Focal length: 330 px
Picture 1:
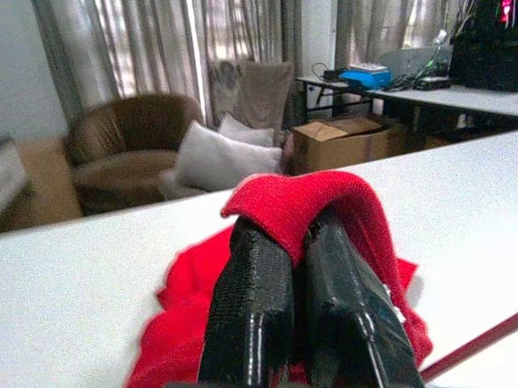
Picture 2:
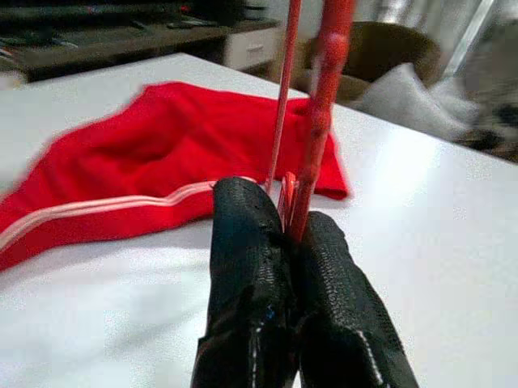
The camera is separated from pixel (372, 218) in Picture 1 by four inches.
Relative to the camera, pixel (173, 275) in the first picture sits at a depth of fourteen inches.
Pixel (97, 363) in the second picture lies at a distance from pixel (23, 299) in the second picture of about three inches.
